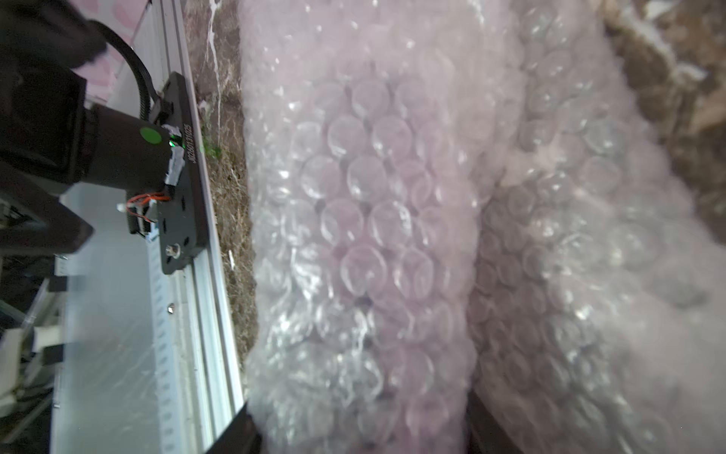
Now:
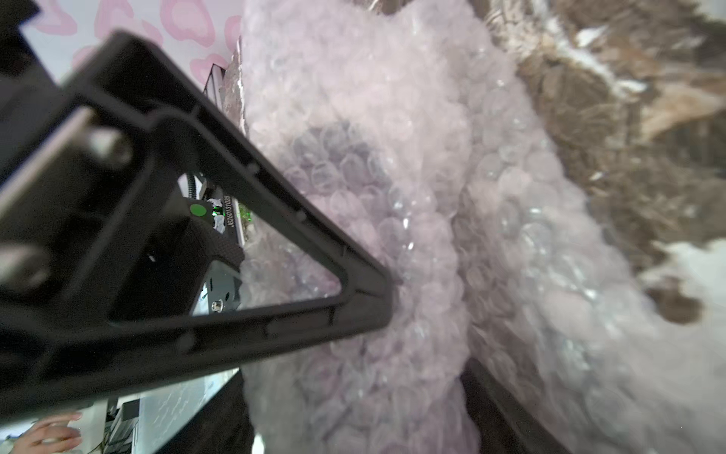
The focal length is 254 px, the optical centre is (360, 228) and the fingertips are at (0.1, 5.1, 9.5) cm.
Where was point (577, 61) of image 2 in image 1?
[640, 35]
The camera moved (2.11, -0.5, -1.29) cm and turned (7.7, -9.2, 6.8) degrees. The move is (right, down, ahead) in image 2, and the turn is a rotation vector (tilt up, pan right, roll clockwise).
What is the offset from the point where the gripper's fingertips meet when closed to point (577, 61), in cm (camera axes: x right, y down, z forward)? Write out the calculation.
Match in image 1: (640, 35)
Lens distortion: small
Corrected for the turn = (640, 35) rotated by (-7.7, 9.2, -6.8) degrees = (682, 17)
Disparity in x = 682 − 577 = 105 px
Pixels from centre = 682 − 360 = 322 px
Depth = (focal length × move right − pixels from centre × move ahead) / disparity = (254 × 2.11 − 322 × (-1.29)) / 105 = (535.94 − (-415.38)) / 105 = 951.32 / 105 = 9.1 cm
Right of the camera ≈ 7.8 cm
Down from the camera ≈ -5.5 cm
Offset = (right, down, depth) − fingertips = (7.8, -5.5, 9.1) − (0.1, 5.1, 9.5) = (7.7, -10.6, -0.4) cm
Between the fingers? no
